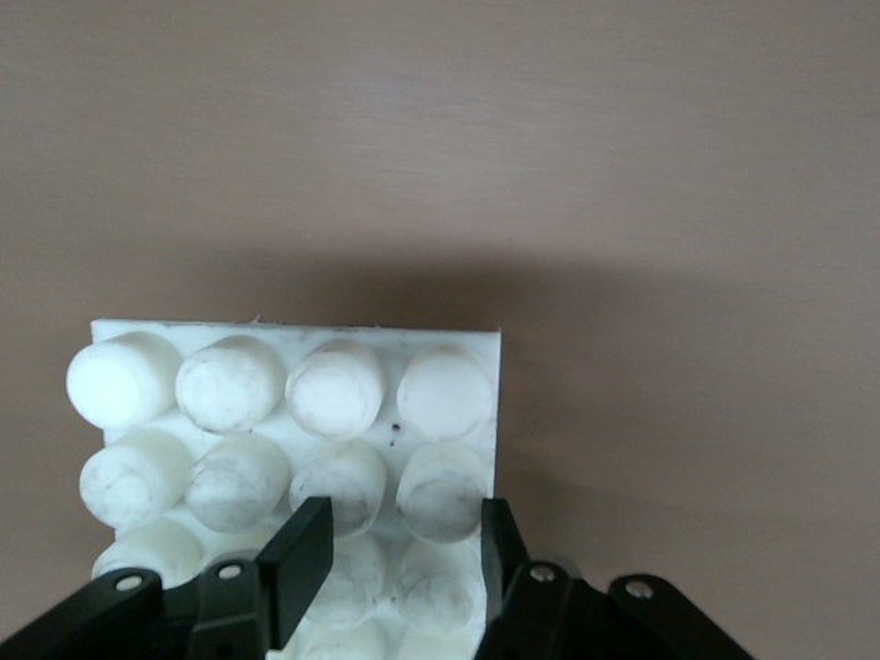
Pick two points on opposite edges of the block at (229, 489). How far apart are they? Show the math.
True span ≈ 11.4 cm
Edge pixels: (80, 484), (480, 499)
Span in pixels = √((480 − 80)² + (499 − 484)²) = 400 px
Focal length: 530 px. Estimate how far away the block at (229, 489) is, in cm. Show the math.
Depth = focal length × true span ÷ span in pixels = 530 × 11.4 ÷ 400 = 15.1 cm
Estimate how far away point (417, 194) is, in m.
0.16
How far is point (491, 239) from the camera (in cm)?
16.0
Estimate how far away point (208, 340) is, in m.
0.16
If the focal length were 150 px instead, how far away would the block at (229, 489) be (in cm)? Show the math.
Depth = focal length × true span ÷ span in pixels = 150 × 11.4 ÷ 400 = 4.3 cm
